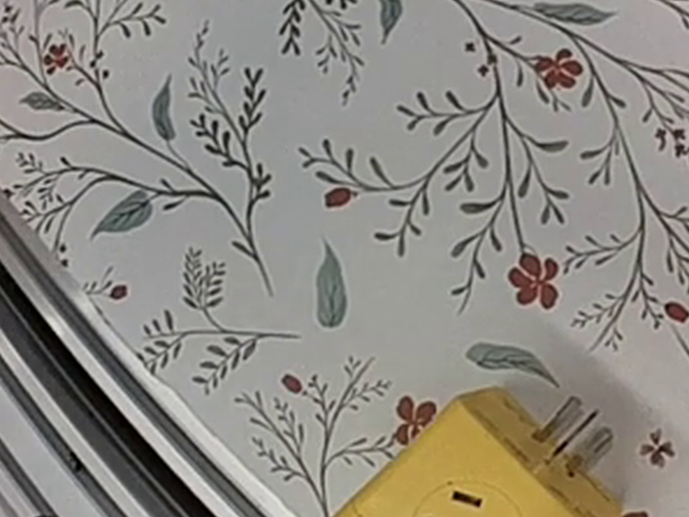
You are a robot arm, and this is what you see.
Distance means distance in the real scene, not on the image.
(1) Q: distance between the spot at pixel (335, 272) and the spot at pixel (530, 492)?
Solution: Close to 11.9 cm.
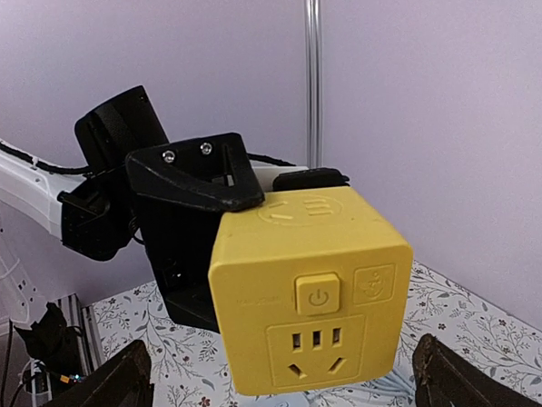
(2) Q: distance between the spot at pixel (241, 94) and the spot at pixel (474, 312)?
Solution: Close to 72.6 cm.
